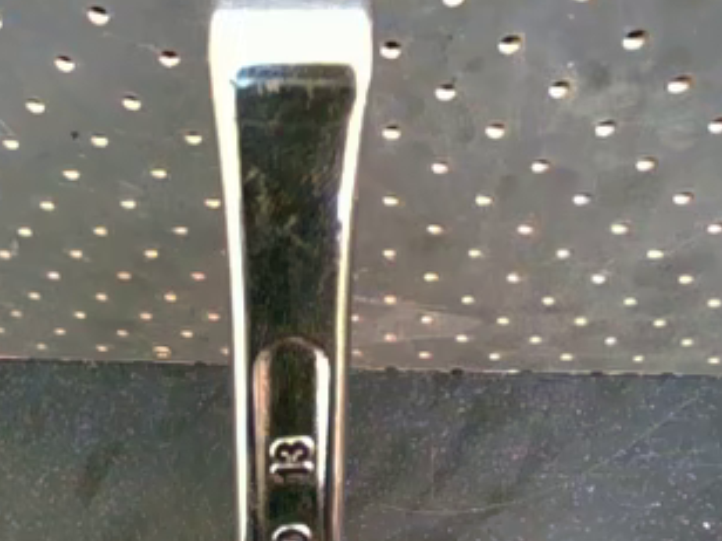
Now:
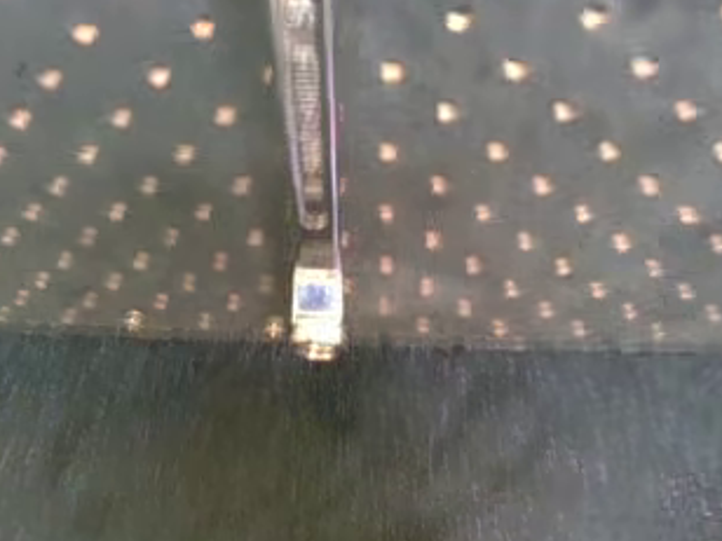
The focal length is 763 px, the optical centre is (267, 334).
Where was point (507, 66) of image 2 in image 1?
[489, 130]
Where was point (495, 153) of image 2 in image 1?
[483, 201]
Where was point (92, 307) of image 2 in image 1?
[125, 337]
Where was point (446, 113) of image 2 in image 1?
[439, 167]
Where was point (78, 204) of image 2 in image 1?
[116, 248]
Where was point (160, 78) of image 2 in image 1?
[194, 140]
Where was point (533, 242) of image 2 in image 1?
[520, 277]
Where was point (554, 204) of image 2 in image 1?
[536, 245]
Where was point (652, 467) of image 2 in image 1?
[636, 480]
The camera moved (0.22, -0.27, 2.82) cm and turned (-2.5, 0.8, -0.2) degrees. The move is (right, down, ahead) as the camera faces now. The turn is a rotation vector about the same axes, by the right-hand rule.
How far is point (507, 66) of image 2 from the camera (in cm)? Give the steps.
Same point in image 1: (489, 130)
Lens distortion: small
Corrected for the turn = (489, 130) rotated by (2.5, -0.8, 0.2) degrees = (481, 96)
Parallax in y = 96 − 66 = 30 px
Pixels from centre = 96 − 334 = -238 px
Depth = (focal length × move down − pixels from centre × move ahead) ÷ parallax = (763 × (-0.27) − (-238) × 2.82) ÷ 30 = (-206.01 − (-671.16)) ÷ 30 = 465.15 ÷ 30 = 15.5 cm
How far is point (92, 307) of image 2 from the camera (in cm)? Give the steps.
Same point in image 1: (125, 337)
Lens distortion: small
Corrected for the turn = (125, 337) rotated by (2.5, -0.8, 0.2) degrees = (114, 303)
Parallax in x = 114 − 92 = 22 px
Pixels from centre = 114 − 267 = -153 px
Depth = (focal length × move right − pixels from centre × move ahead) ÷ parallax = (763 × 0.22 − (-153) × 2.82) ÷ 22 = (167.86 − (-431.46)) ÷ 22 = 599.32 ÷ 22 = 27.2 cm
